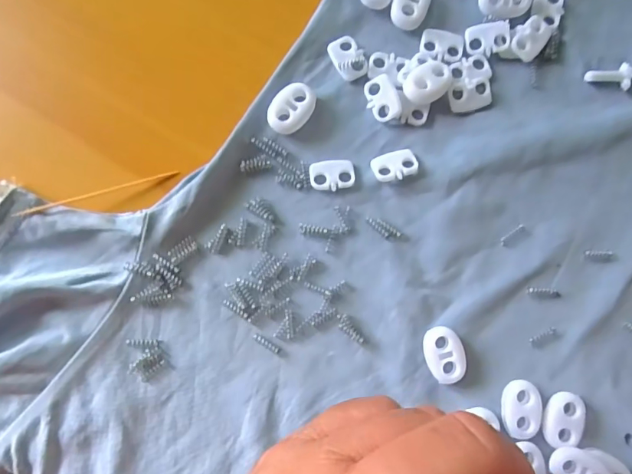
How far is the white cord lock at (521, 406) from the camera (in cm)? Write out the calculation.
Edge pixels: (521, 379), (521, 440)
Real size ≈ 2.4 cm
Size in the image = 440 - 379 = 61 px
Focal length ≈ 480 px
Depth = focal length × real size / size in the image = 480 × 2.4 / 61 = 18.9 cm
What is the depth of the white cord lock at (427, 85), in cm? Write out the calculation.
Edge pixels: (405, 96), (449, 69)
Real size ≈ 2.1 cm
Size in the image = √((449 - 405)² + (96 - 69)²) = 52 px
Depth = focal length × real size / size in the image = 480 × 2.1 / 52 = 19.4 cm
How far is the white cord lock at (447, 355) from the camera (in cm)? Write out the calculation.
Edge pixels: (444, 326), (444, 384)
Real size ≈ 2.3 cm
Size in the image = 384 - 326 = 58 px
Depth = focal length × real size / size in the image = 480 × 2.3 / 58 = 19.0 cm
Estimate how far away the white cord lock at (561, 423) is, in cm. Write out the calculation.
Edge pixels: (564, 391), (564, 446)
Real size ≈ 2.2 cm
Size in the image = 446 - 391 = 55 px
Depth = focal length × real size / size in the image = 480 × 2.2 / 55 = 19.2 cm
